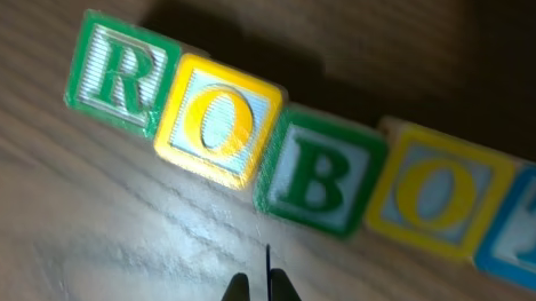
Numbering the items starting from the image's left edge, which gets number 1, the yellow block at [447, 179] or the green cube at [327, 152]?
the green cube

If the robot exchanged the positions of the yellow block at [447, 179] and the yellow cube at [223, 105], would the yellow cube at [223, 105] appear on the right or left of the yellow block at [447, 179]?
right

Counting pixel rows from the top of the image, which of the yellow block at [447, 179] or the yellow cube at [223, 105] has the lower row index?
the yellow cube

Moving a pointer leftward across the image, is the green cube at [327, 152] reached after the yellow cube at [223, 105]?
no

